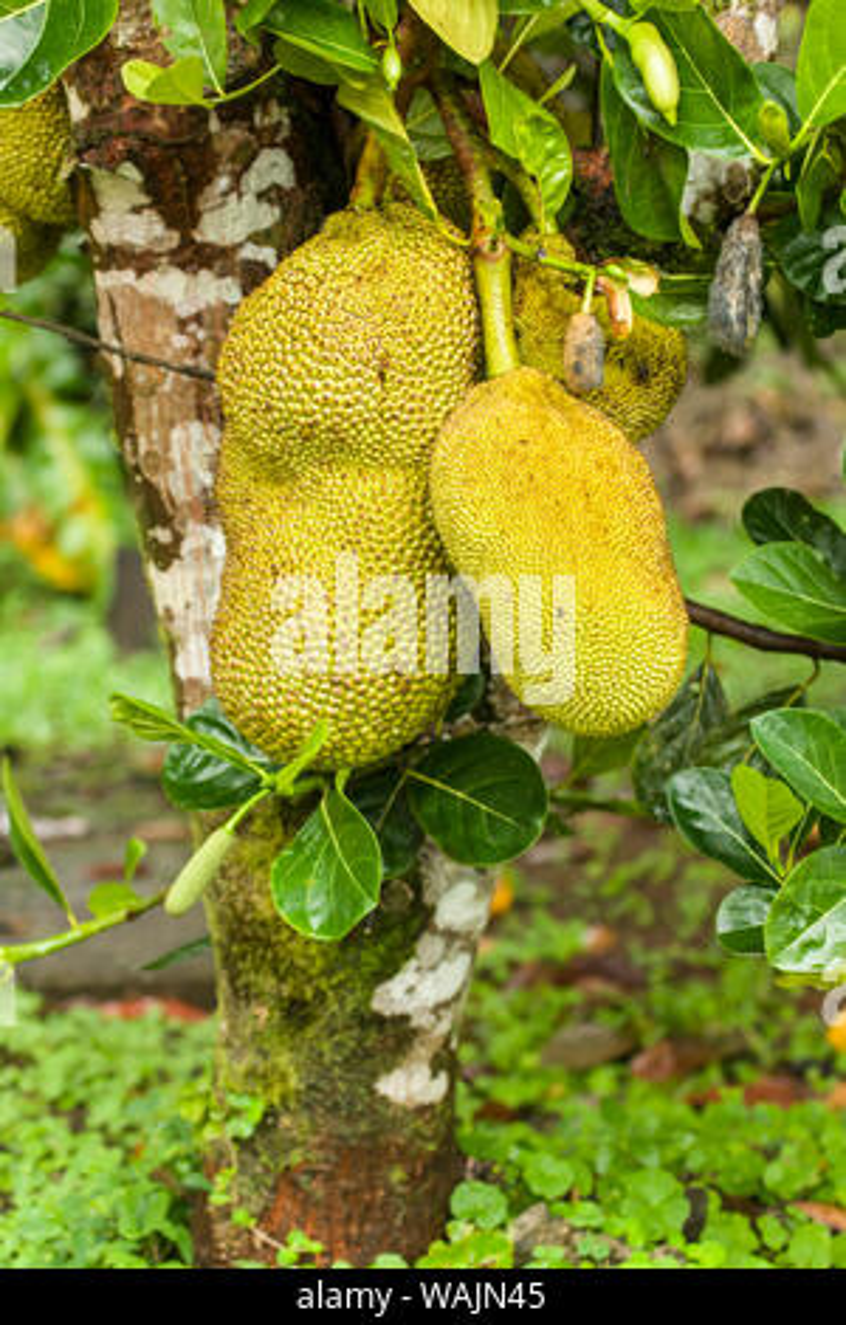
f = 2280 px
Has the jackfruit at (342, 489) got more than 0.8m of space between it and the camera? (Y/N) Y
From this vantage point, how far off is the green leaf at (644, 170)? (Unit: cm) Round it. 181cm
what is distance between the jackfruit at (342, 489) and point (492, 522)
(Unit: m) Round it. 0.16m
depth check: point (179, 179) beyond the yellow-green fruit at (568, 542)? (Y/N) Y
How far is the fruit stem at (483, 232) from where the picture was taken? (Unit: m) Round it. 1.78m
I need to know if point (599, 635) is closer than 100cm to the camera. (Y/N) N
